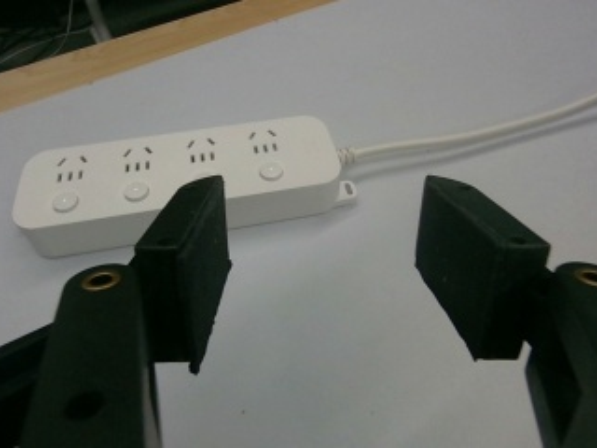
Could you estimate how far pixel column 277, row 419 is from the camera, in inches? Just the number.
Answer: 7.8
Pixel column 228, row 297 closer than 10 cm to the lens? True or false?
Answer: False
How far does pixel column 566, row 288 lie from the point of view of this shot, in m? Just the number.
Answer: 0.071
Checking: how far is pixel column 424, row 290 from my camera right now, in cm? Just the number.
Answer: 24.4
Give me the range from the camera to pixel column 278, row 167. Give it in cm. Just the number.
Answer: 26.0
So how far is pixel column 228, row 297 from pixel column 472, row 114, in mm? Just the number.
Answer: 260
